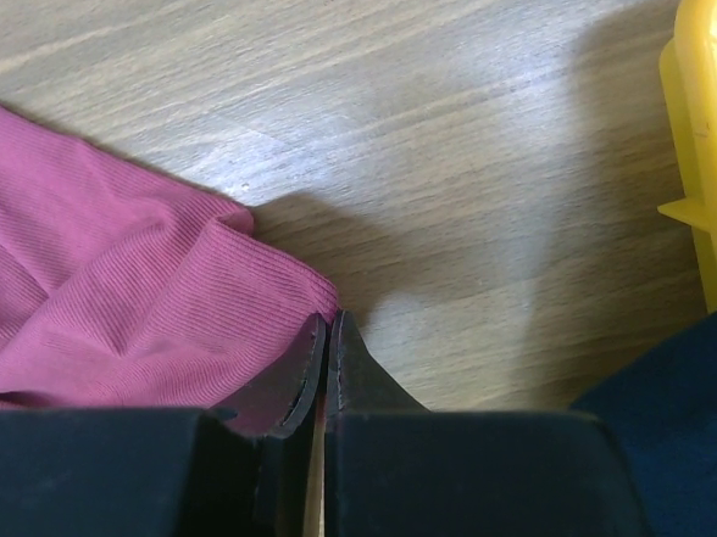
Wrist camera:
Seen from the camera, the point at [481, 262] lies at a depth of 18.0 centimeters.
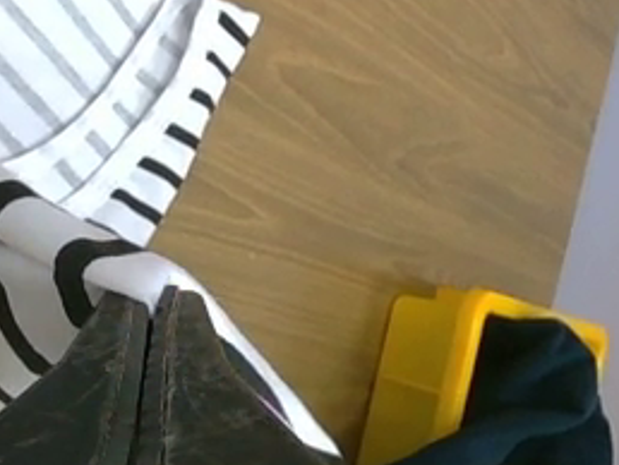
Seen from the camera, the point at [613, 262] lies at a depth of 83.6 centimeters.
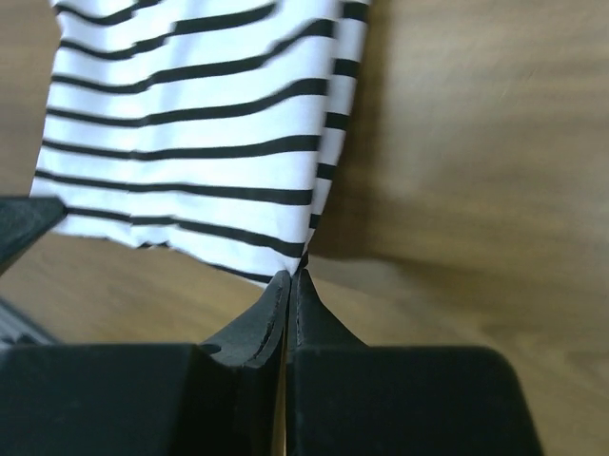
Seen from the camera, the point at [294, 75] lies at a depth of 14.4 centimeters.
